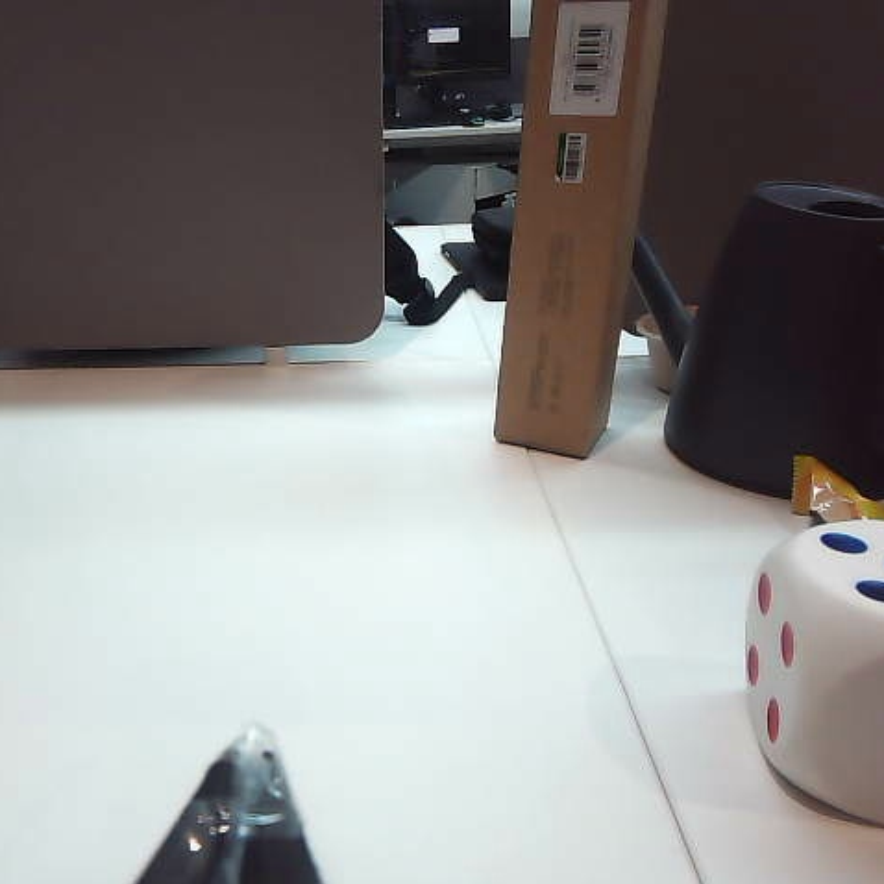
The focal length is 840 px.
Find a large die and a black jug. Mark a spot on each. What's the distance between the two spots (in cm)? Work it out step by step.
Large die: pixel (825, 624), depth ≈ 28.1 cm
Black jug: pixel (792, 359), depth ≈ 50.6 cm
Gap across the image ≈ 15.8 cm
Depth gap = 50.6 - 28.1 = 22.5 cm
Total distance = √(gap across the image² + depth gap²) = √(15.8² + 22.5²) = 27.5 cm
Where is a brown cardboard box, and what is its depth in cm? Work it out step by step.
Location: (592, 50)
Edges: (515, 216), (635, 229)
Span in pixels = √((635 - 515)² + (229 - 216)²) = 121 px
Physical span ≈ 7.5 cm
Distance = focal length × physical span / span in pixels = 840 × 7.5 / 121 = 52.1 cm
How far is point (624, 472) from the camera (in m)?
0.570
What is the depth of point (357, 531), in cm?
50.5
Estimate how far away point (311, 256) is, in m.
0.747
